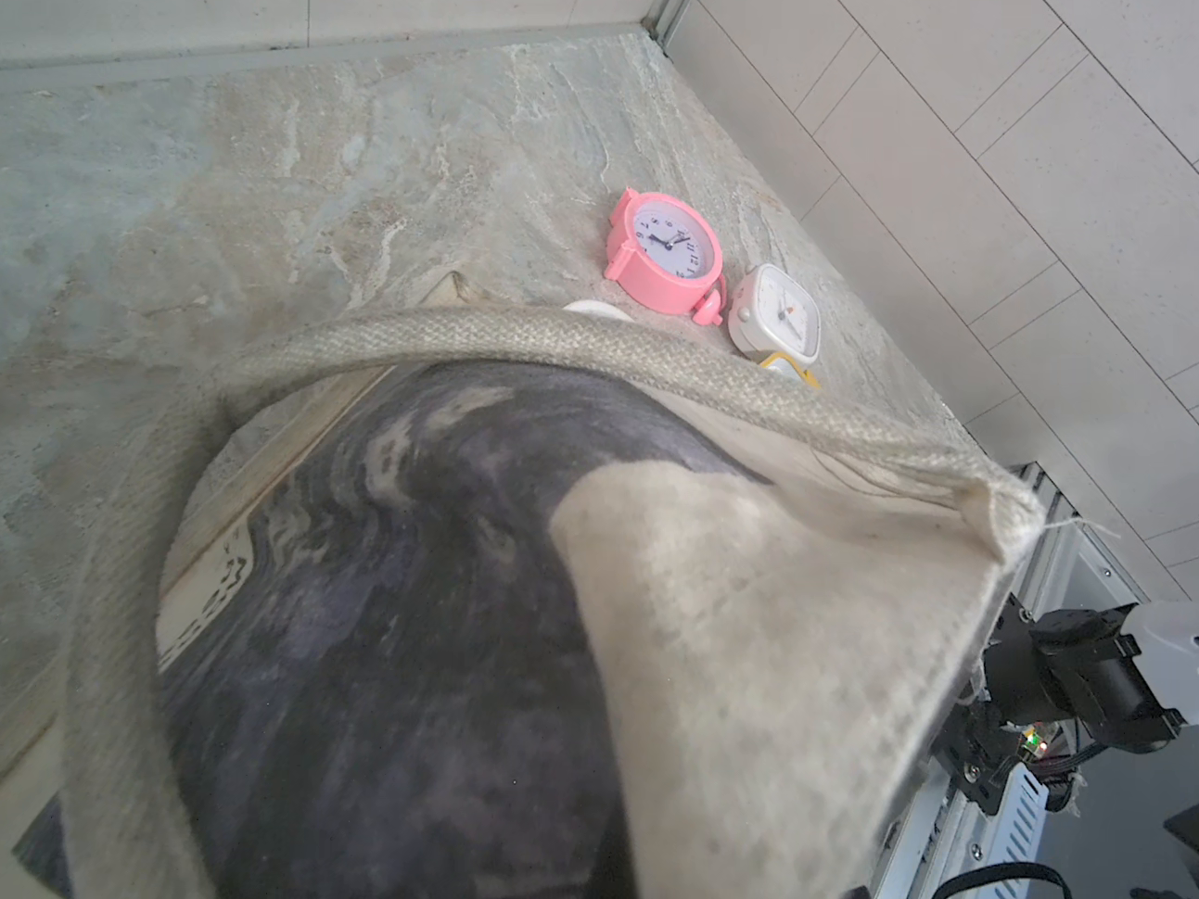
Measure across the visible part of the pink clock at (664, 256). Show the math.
Actual size ≈ 11.0 cm
Edges: (607, 247), (721, 265)
Apparent size = √((721 − 607)² + (265 − 247)²) = 115 px
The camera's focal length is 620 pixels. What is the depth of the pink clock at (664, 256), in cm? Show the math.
Depth = focal length × actual size ÷ apparent size = 620 × 11.0 ÷ 115 = 59.3 cm
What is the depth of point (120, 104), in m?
0.41
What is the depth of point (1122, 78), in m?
0.57
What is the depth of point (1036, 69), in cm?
60.9
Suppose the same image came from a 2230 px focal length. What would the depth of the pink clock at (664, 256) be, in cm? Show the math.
Depth = focal length × actual size ÷ apparent size = 2230 × 11.0 ÷ 115 = 213.3 cm
